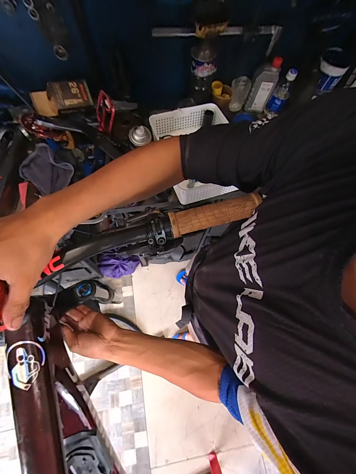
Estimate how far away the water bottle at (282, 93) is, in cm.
77.8
